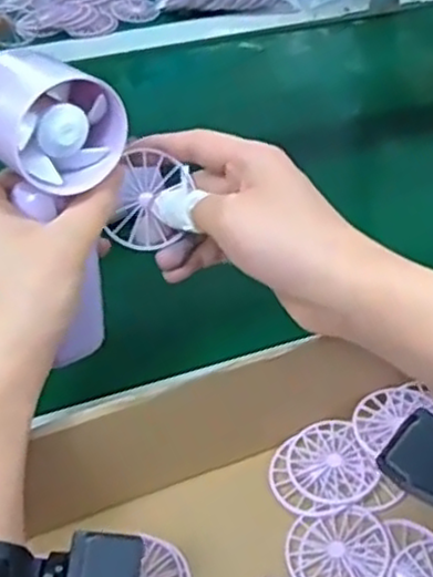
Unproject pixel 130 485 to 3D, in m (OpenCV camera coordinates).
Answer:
(-0.046, 0.107, 0.430)

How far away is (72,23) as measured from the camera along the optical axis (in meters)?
0.79

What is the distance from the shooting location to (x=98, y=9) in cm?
80.4

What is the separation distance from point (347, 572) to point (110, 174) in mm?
224

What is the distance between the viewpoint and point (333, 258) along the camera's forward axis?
0.33 metres

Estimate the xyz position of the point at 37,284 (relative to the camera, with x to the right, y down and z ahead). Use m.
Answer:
(-0.076, -0.003, 0.332)

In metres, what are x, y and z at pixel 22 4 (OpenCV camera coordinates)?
(-0.214, -0.317, 0.827)

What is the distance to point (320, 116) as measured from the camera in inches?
36.58

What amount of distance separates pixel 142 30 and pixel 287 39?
0.627 ft

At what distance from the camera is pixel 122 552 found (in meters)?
0.32

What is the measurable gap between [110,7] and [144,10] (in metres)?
0.04

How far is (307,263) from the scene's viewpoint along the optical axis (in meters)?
0.33

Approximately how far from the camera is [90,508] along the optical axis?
0.42 metres

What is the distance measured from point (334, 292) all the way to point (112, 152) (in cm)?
12.3

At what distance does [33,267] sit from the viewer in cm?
33.2

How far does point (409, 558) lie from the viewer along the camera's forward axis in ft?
1.23
